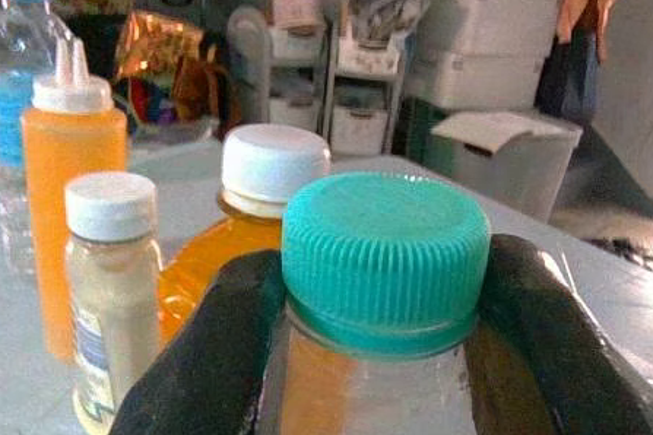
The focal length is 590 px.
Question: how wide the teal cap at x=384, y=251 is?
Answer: 2.9 centimeters

